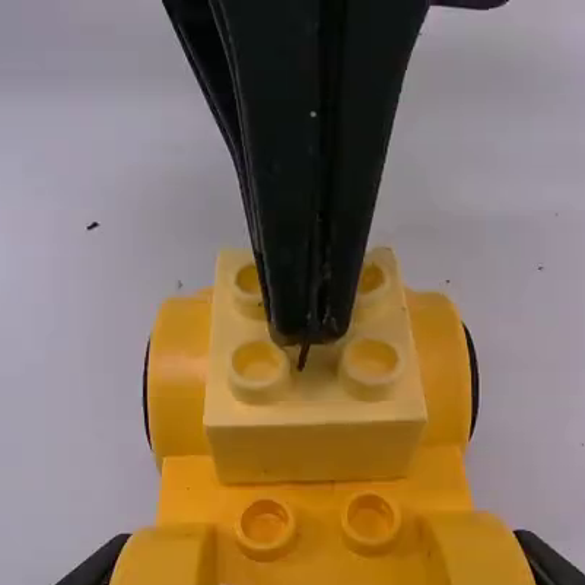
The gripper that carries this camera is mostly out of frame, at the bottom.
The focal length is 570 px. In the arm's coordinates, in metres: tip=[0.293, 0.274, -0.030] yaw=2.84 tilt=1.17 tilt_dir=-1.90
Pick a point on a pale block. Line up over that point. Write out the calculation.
Pale block: pixel (314, 457)
Spot straight below the gripper: (331, 566)
Gap right in the image ≈ -0.003 m
Gap up in the image ≈ 0.011 m
Image right, in the arm's axes = (cos(yaw), sin(yaw)) = (cos(2.84), sin(2.84)) = (-0.955, 0.297)
Image up, in the arm's axes = (-sin(yaw), cos(yaw)) = (-0.297, -0.955)
Move = gap right × image right + gap up × image up = -0.003 × (-0.955, 0.297) + 0.011 × (-0.297, -0.955) = (0.000, -0.011) m
New position = tip + move = (0.293, 0.274) + (0.000, -0.011) = (0.293, 0.263) m
Distance to move = √(0.000² + (-0.011)²) = 0.011 m
Already lined up (within 0.02 m)? 0.011 < 0.02, so yes
